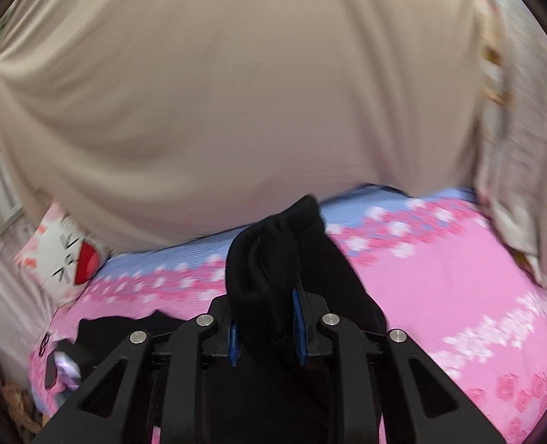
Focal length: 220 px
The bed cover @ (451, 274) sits 0.263 m from the camera.
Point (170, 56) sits 0.251 m from the camera.
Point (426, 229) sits 0.351 m from the camera.
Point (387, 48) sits 0.239 m from the camera.
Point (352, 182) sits 0.446 m from the camera.
